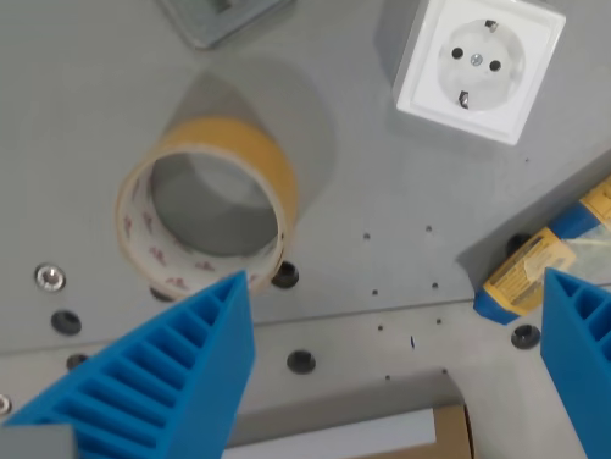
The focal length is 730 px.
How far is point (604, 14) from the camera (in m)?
0.373
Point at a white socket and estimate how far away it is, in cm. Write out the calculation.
Pixel: (481, 44)
Endpoints: (410, 35), (541, 79)
Apparent size = sqrt((541 - 410)^2 + (79 - 35)^2) = 138 px
True size: about 6.4 cm
Depth = focal length * true size / apparent size = 730 * 6.4 / 138 = 33.9 cm
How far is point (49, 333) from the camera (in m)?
0.452
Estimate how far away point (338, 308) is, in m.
0.446
